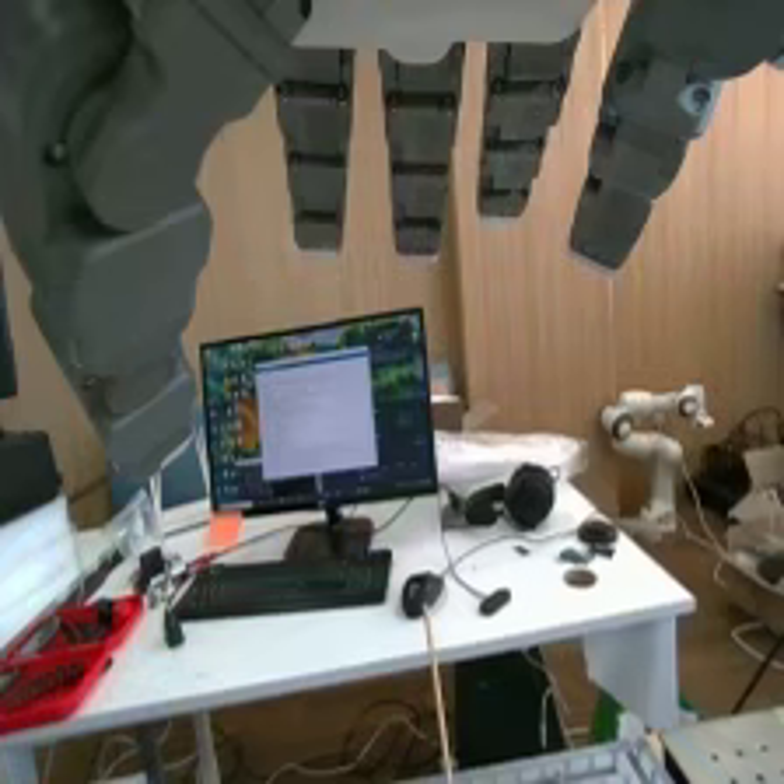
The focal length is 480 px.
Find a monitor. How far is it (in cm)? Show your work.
Pixel: (330, 418)
Edges: (209, 428), (429, 410)
Size in the image = √((429 − 209)² + (428 − 410)²) = 221 px
Actual size ≈ 53.1 cm
Distance = focal length × actual size ÷ size in the image = 480 × 53.1 ÷ 221 = 115.3 cm
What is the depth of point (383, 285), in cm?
284.7
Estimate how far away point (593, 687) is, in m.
1.74
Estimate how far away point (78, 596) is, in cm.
118.0
